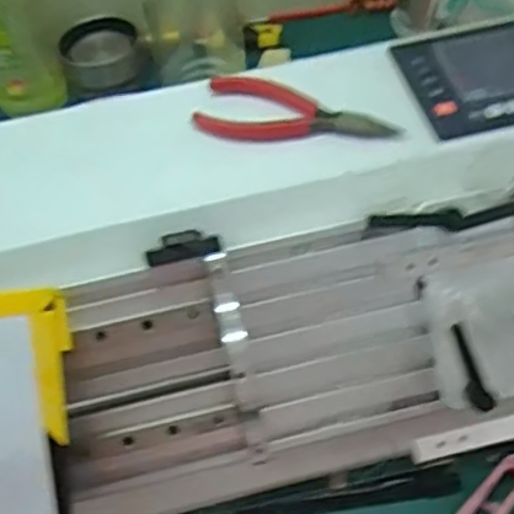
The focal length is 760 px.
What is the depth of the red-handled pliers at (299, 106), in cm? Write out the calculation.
Edges: (191, 116), (401, 132)
Physical size parallel to the image plane ≈ 12.8 cm
Size in the image = √((401 - 191)² + (132 - 116)²) = 211 px
Distance = focal length × physical size / size in the image = 760 × 12.8 / 211 = 46.1 cm
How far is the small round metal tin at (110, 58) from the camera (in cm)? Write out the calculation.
Edges: (63, 69), (147, 48)
Physical size parallel to the image plane ≈ 7.9 cm
Size in the image = √((147 - 63)² + (69 - 48)²) = 87 px
Distance = focal length × physical size / size in the image = 760 × 7.9 / 87 = 69.0 cm
